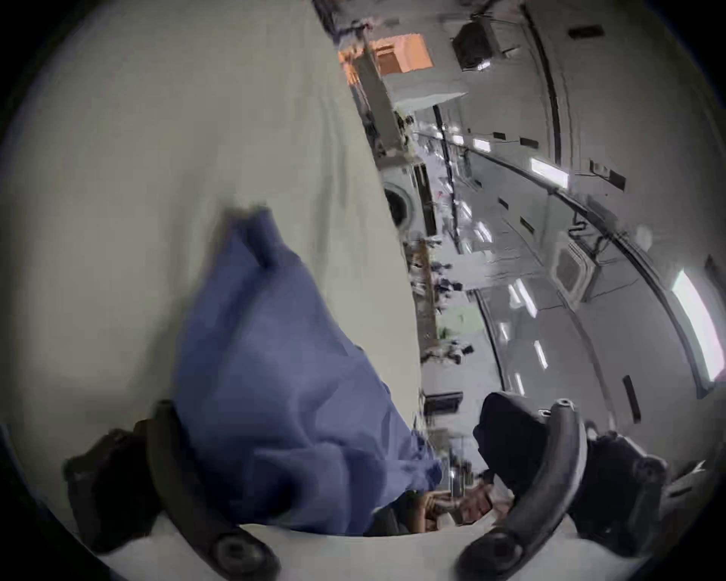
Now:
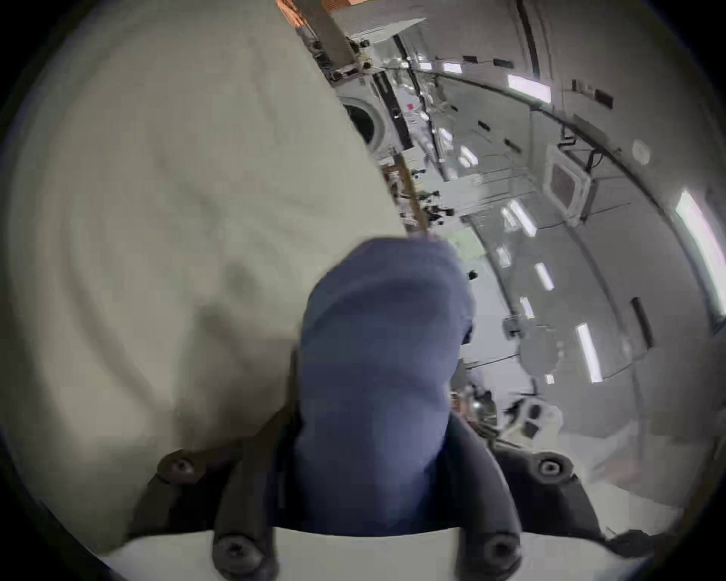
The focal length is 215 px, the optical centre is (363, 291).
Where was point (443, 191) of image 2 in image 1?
[455, 265]
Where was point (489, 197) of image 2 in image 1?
[497, 274]
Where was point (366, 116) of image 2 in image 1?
[401, 202]
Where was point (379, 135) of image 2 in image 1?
[409, 220]
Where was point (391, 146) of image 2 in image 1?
[417, 232]
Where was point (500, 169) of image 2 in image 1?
[512, 248]
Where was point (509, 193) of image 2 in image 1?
[517, 272]
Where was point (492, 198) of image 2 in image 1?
[500, 275]
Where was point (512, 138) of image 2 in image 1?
[527, 217]
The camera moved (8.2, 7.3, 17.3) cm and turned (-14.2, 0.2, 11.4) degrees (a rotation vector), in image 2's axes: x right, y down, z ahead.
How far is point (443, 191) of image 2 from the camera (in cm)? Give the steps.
In image 1: (455, 265)
Lens distortion: too large to triangulate
Depth: about 611.0 cm
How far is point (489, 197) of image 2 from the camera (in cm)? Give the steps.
In image 1: (497, 274)
Lens distortion: too large to triangulate
Depth: about 600.1 cm
